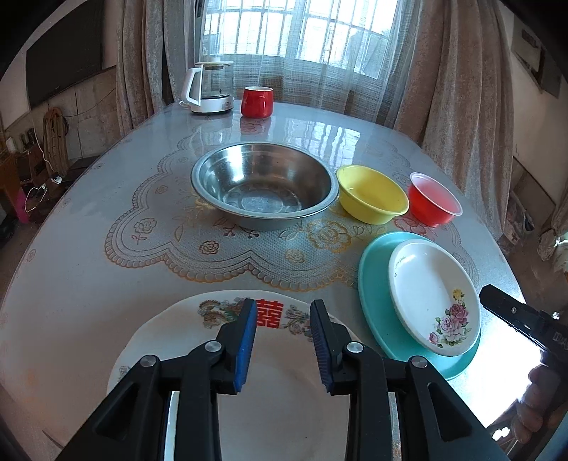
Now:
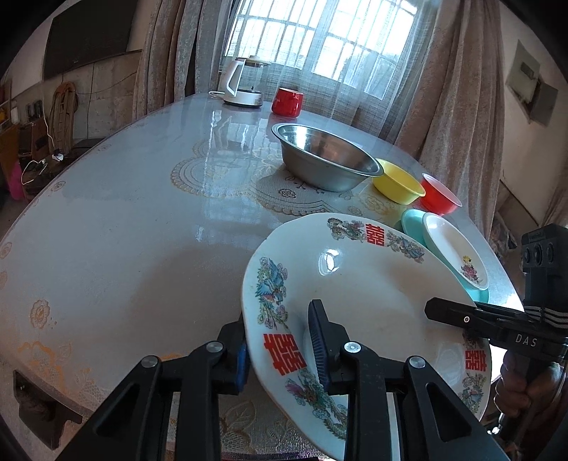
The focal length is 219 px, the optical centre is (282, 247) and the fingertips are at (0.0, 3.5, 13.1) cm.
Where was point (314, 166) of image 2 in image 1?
[230, 213]
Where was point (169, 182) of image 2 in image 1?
[103, 250]
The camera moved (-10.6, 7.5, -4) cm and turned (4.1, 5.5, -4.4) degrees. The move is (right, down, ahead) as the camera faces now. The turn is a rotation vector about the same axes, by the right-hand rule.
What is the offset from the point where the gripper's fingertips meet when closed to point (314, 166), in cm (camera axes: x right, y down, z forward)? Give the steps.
Match in image 1: (230, 213)
Lens distortion: small
Without the rotation = (230, 213) rotated by (-4.1, -5.5, 4.4) degrees = (210, 223)
Disparity in x = 210 − 314 = -104 px
Pixels from centre = 210 − 282 = -72 px
Depth = (focal length × move right − pixels from centre × move ahead) / disparity = (219 × (-10.6) − (-72) × (-4)) / (-104) = (-2321.4 − 288) / (-104) = -2609.4 / (-104) = 25.1 cm
Right of the camera ≈ 3.9 cm
Down from the camera ≈ -9.9 cm
From the fingertips = (right, down, depth) − fingertips = (3.9, -9.9, 25.1) − (0.0, 3.5, 13.1) = (3.9, -13.4, 12.0) cm
Is that point where the fingertips would close? no
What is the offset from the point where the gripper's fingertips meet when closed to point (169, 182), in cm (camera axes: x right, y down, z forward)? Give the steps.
Match in image 1: (103, 250)
Lens distortion: too large to triangulate
Depth by eye ≈ 21.9 cm
Right of the camera ≈ -12.9 cm
Down from the camera ≈ -7.6 cm
From the fingertips = (right, down, depth) − fingertips = (-12.9, -7.6, 21.9) − (0.0, 3.5, 13.1) = (-12.9, -11.1, 8.8) cm
Is that point where the fingertips would close? no
